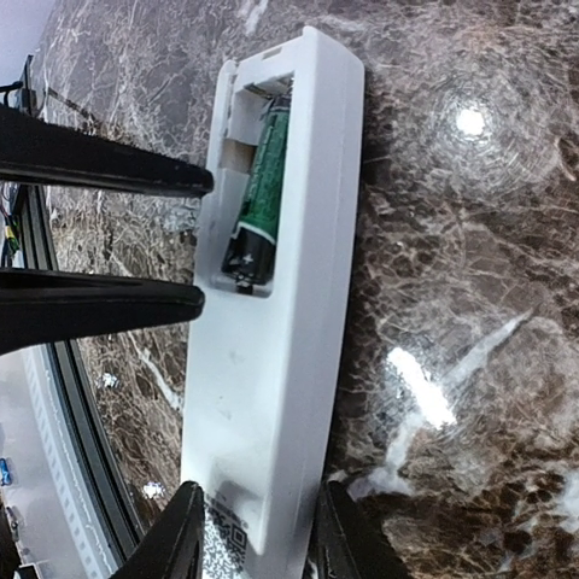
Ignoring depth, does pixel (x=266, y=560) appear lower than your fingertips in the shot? yes
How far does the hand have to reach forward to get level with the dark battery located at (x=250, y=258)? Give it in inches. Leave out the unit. 0.7
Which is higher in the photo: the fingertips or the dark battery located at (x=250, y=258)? the dark battery located at (x=250, y=258)
